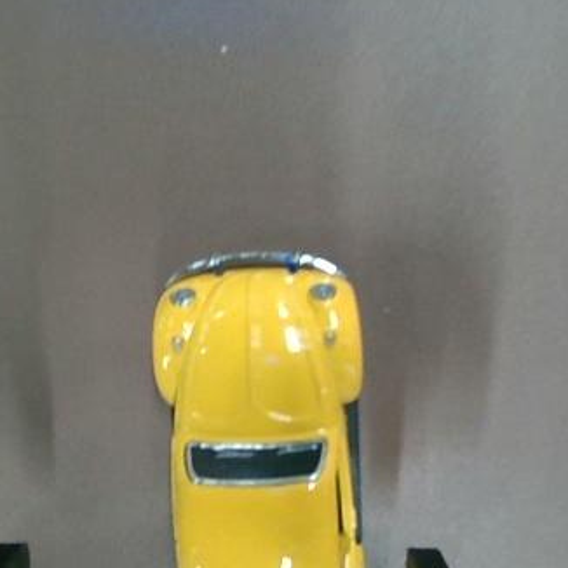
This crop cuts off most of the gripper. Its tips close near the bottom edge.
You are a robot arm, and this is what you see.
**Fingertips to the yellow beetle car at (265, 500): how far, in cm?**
around 3.7 cm

